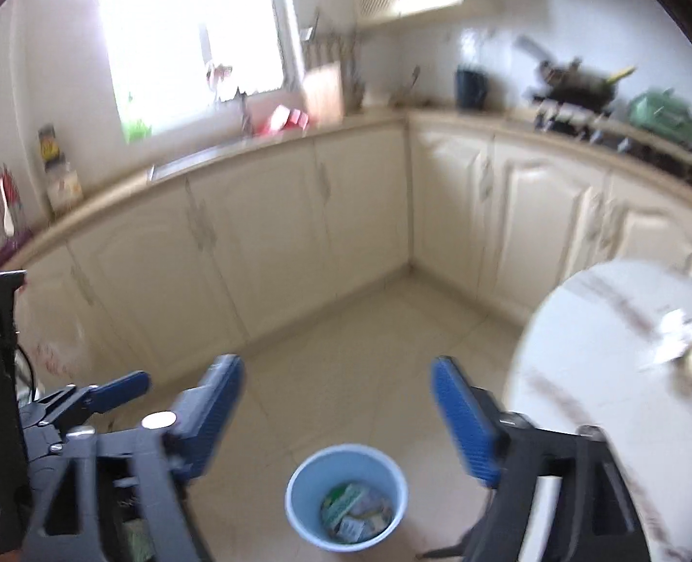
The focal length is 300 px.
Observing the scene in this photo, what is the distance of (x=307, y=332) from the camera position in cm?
123.7

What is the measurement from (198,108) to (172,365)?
3.735 ft

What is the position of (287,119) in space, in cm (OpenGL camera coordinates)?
(-22.6, 63.2, -103.8)

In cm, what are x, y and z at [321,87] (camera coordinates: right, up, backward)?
(-9.3, 80.5, -106.1)

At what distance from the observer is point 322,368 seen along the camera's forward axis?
107.1 centimetres

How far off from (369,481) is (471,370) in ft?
1.795

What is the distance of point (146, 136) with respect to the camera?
990 millimetres

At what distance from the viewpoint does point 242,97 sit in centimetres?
107.2

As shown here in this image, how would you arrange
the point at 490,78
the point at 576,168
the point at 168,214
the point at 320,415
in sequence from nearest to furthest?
1. the point at 576,168
2. the point at 168,214
3. the point at 320,415
4. the point at 490,78

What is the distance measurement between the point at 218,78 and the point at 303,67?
0.479 m

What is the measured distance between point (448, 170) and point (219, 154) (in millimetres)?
790

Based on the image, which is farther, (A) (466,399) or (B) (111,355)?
(B) (111,355)

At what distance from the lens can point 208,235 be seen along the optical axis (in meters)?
0.847

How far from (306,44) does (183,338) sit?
1.507 m

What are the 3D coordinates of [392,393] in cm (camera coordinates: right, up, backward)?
(15.8, -38.0, -95.4)

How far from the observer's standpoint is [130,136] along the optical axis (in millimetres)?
975

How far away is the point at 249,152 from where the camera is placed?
2.626 feet

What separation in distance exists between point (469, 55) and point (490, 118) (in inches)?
21.72

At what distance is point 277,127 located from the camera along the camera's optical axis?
41.14 inches

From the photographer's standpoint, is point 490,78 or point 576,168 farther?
point 490,78

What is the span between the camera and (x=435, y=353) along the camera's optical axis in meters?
1.074

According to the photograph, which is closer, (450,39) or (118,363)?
(118,363)

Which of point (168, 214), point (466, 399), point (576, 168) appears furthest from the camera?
point (168, 214)
